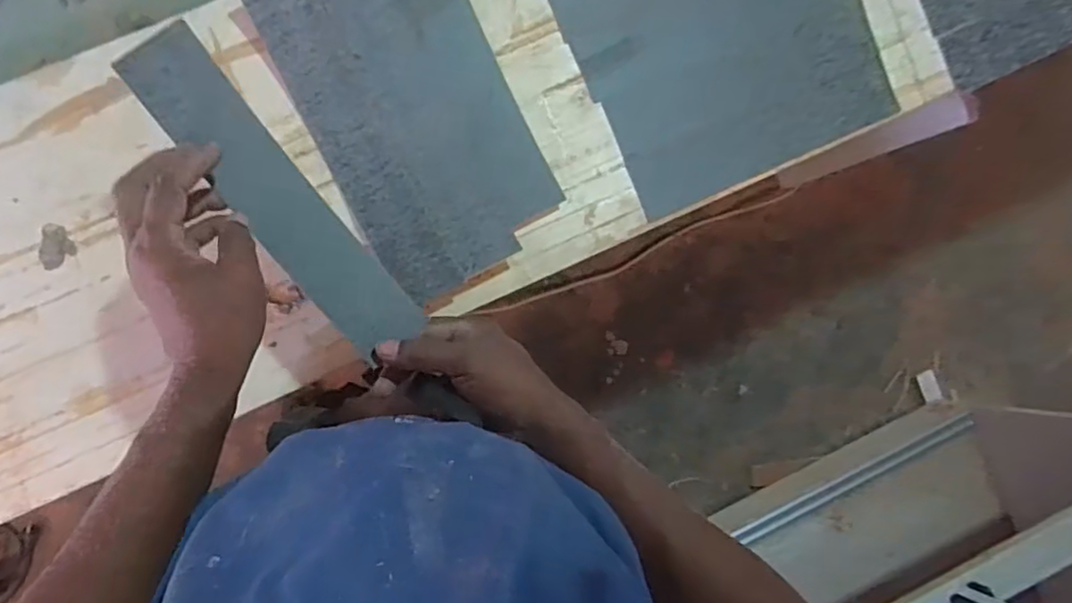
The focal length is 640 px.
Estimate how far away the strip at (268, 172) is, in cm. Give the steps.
Edge pixels: (144, 39), (393, 340)
Real span ≈ 27.1 cm
Span in the image = √((393 - 144)² + (340 - 39)²) = 391 px
Depth = focal length × real span / span in the image = 640 × 27.1 / 391 = 44.4 cm
